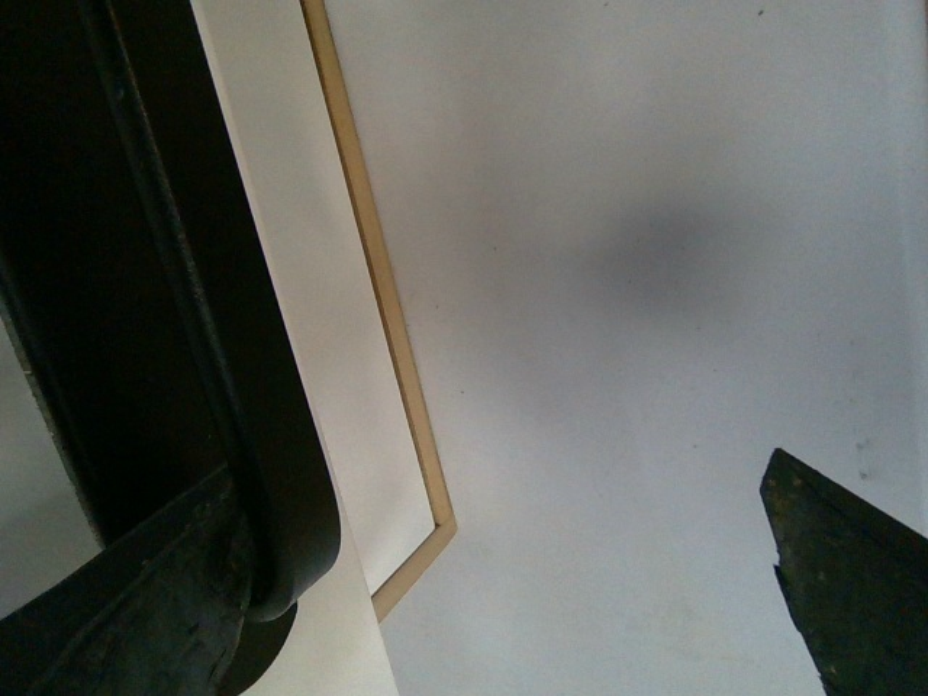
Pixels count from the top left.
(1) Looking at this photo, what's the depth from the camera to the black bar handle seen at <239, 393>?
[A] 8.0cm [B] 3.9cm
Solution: [A] 8.0cm
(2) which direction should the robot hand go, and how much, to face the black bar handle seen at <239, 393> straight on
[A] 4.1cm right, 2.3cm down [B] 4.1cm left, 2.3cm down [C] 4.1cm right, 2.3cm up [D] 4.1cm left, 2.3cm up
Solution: [D] 4.1cm left, 2.3cm up
